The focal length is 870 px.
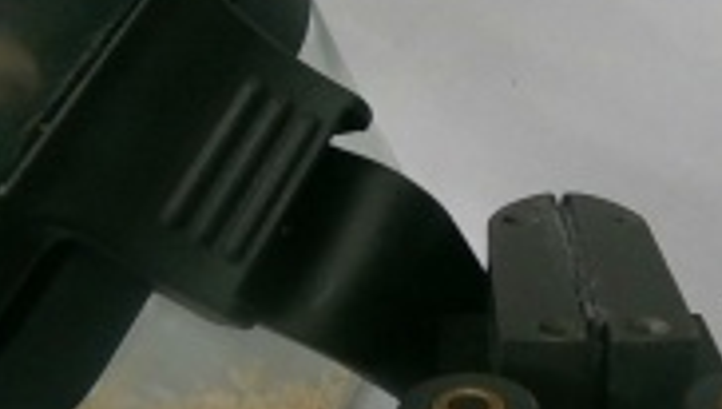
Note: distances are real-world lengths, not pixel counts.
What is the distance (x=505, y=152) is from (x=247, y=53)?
0.273 ft

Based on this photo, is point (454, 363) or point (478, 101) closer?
point (454, 363)

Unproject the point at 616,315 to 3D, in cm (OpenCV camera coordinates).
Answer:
(2.3, 1.0, 7.5)

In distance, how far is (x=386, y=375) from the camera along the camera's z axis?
89 millimetres

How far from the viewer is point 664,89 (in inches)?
6.24

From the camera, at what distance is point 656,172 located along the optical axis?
5.97 inches

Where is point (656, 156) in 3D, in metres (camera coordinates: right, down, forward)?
(0.054, -0.009, 0.153)

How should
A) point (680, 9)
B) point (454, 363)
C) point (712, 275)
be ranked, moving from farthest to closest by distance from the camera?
point (680, 9), point (712, 275), point (454, 363)

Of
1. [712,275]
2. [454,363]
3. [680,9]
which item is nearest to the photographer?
[454,363]

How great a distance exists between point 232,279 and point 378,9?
11.3 cm

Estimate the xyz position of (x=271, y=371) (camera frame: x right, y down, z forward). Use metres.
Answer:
(-0.015, 0.030, 0.158)

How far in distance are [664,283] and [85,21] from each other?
0.06 meters

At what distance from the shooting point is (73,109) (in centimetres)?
8.7

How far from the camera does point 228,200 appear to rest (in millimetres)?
90

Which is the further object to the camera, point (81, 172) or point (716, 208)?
point (716, 208)

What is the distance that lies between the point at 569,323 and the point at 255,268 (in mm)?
32

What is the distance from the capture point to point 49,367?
0.307 feet

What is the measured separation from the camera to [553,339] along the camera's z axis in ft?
0.24

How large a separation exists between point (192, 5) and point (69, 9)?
1.2cm

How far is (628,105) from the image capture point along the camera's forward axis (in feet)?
0.52

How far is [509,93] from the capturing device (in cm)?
16.9

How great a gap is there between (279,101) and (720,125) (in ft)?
0.33
